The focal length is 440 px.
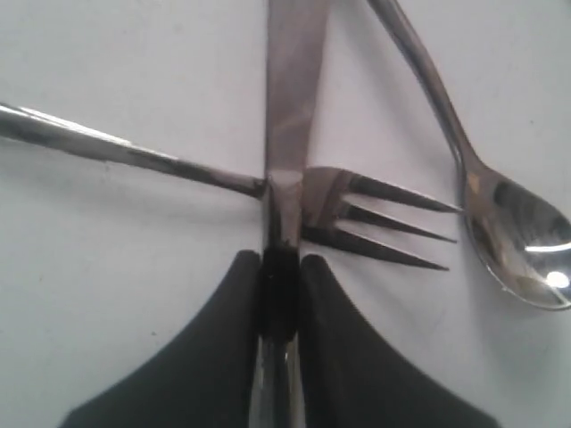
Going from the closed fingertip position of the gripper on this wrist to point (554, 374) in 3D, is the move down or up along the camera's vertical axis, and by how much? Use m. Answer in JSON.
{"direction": "down", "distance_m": 0.028}

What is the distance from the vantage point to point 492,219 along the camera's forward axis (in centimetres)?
13.8

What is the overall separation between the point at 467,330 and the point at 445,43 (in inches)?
3.60

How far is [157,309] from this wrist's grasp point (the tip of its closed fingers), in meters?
0.04

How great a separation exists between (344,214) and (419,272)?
0.03m

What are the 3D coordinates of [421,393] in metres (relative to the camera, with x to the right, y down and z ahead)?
(0.022, 0.031, 0.070)

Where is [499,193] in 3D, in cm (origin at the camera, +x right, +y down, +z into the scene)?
(6.7, -0.1, 13.8)

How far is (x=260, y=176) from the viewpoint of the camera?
12.9 centimetres

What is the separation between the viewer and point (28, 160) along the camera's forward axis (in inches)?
4.82

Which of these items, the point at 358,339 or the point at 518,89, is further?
the point at 518,89

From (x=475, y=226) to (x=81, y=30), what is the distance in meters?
0.13

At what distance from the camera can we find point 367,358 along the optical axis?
0.08 metres

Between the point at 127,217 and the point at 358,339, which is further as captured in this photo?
the point at 127,217

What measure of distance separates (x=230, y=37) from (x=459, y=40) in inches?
2.75

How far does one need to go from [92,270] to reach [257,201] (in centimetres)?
5.1

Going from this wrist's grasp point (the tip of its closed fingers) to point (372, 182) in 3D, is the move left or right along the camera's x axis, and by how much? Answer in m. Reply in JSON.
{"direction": "right", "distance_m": 0.027}

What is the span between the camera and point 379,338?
89 millimetres

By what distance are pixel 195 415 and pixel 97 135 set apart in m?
0.09

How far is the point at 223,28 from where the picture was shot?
0.13 meters

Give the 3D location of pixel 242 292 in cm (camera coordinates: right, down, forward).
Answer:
(-1.0, 2.4, 10.8)

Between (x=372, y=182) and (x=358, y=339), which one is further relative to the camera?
(x=372, y=182)

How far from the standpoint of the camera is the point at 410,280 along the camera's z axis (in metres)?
0.14

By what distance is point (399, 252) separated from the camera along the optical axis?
13.9cm

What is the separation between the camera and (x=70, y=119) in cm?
12.3

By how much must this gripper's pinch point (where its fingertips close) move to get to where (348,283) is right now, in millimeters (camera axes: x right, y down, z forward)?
(20, -5, 16)
